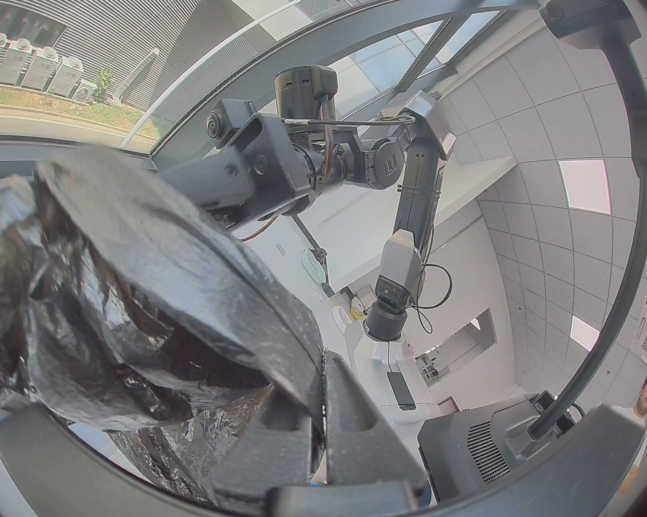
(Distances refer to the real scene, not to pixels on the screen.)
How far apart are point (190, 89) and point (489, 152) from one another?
317.3 centimetres

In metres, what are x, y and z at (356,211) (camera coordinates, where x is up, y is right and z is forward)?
(0.711, 0.496, 3.013)

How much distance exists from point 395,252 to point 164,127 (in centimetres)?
91.7

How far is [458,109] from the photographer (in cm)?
204.5

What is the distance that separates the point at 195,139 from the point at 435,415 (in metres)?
1.059

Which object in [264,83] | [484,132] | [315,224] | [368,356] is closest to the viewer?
[368,356]

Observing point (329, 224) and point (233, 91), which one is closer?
point (233, 91)

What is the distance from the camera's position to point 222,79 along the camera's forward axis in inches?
21.61

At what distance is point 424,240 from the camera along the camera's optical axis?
1.272 ft

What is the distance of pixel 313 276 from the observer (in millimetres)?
2143

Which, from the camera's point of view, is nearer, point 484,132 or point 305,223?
point 484,132

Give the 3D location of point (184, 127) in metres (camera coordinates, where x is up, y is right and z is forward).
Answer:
(0.515, -0.547, 0.606)

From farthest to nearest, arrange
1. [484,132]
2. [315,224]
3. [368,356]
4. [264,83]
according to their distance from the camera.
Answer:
[315,224], [484,132], [264,83], [368,356]

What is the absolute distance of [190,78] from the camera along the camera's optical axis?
1.461 ft

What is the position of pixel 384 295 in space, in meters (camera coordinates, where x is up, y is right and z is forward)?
(-0.080, 0.133, 0.431)

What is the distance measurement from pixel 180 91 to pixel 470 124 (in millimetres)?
3141

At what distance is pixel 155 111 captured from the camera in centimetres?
46.0

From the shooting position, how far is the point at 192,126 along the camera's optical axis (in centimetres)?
60.9

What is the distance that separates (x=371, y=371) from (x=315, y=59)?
0.980 m

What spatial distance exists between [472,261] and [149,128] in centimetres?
451.7

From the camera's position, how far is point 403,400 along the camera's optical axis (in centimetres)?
30.0

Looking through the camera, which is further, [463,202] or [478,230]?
[478,230]

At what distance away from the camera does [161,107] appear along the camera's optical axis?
18.37 inches
